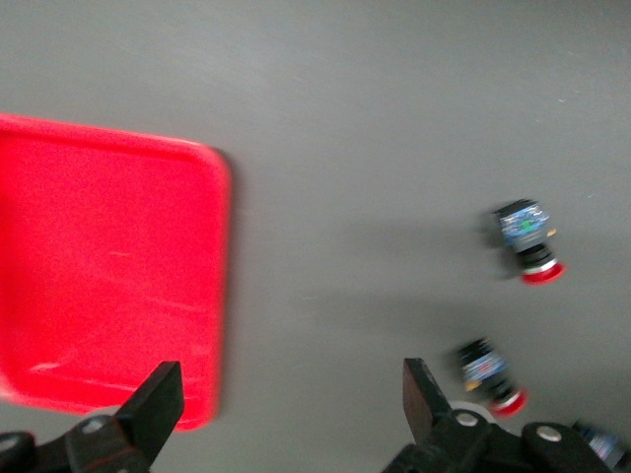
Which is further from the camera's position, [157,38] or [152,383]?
[157,38]

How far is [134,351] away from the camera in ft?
1.48

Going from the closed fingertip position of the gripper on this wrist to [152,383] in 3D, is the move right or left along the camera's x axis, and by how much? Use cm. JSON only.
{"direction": "left", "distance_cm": 4.7}

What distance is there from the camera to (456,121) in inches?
14.18

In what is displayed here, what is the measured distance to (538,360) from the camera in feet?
1.37

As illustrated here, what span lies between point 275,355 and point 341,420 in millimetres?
115

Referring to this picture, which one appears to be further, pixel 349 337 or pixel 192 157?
pixel 349 337

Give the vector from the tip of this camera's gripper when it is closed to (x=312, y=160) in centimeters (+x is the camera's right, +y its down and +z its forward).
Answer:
(0.4, -14.2, 21.5)

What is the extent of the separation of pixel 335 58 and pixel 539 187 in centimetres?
23.2

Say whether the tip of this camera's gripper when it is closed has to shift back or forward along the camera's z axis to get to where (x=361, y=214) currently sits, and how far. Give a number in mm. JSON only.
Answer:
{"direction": "forward", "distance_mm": 226}

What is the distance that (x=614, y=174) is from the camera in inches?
14.23

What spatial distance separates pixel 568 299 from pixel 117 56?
0.52 meters

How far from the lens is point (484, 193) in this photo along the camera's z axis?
376 millimetres

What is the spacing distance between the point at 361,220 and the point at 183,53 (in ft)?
0.77

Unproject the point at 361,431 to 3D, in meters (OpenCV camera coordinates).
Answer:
(0.052, 0.230, 0.459)

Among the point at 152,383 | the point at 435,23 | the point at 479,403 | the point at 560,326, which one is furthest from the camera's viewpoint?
the point at 479,403

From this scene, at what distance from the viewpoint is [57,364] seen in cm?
46.4

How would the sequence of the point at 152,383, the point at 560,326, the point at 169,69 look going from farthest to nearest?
the point at 560,326, the point at 169,69, the point at 152,383

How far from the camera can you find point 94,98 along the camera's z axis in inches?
14.95

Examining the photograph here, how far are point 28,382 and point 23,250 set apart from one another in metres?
0.17

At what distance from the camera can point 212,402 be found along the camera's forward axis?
0.46 metres

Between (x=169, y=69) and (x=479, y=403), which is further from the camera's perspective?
(x=479, y=403)

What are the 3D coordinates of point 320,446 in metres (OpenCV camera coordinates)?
(0.003, 0.255, 0.469)

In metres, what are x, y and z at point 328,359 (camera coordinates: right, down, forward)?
(0.012, 0.136, 0.437)

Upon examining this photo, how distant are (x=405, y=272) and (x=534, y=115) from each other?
193 millimetres

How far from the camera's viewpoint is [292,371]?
444 mm

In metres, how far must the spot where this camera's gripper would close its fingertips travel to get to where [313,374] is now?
0.29
